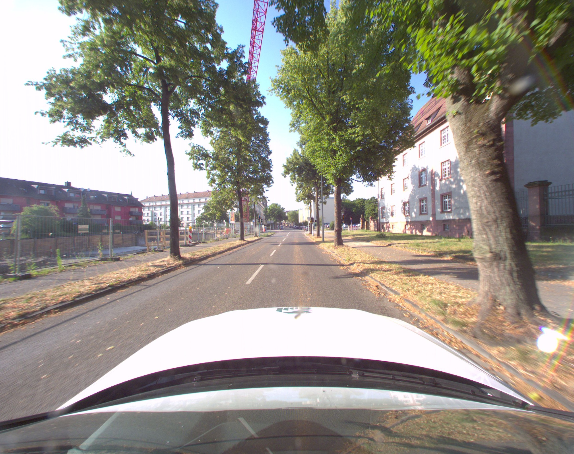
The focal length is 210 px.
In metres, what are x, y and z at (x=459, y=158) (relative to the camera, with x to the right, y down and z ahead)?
(2.66, -1.05, 3.39)

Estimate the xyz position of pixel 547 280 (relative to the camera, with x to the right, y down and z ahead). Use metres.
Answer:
(6.19, 1.30, 5.18)

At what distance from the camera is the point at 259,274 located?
7.02 metres

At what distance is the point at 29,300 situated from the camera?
179 inches

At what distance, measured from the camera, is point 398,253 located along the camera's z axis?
10698 millimetres

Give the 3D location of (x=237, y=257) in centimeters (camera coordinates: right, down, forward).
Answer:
(-293, 168, 1168)

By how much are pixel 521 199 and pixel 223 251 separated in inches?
839

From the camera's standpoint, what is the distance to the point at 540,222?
13.3 metres

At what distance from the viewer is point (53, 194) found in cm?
5293

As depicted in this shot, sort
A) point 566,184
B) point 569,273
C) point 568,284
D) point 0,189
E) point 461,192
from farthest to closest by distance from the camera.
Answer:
point 0,189 > point 461,192 > point 566,184 > point 569,273 > point 568,284

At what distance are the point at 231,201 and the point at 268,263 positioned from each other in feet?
42.2

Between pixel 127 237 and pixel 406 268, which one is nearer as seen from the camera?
pixel 406 268

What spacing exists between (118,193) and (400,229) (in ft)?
283

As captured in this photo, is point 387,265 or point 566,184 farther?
point 566,184

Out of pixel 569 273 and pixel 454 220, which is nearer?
pixel 569 273

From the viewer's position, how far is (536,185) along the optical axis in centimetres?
1335

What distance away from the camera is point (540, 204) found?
524 inches

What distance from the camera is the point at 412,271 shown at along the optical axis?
6403 mm

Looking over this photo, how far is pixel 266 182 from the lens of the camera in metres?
22.5

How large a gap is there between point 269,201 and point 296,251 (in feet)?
50.6

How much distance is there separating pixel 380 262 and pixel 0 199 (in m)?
74.6

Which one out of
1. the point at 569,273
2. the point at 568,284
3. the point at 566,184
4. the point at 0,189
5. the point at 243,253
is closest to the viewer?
the point at 568,284

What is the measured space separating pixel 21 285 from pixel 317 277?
27.1 feet
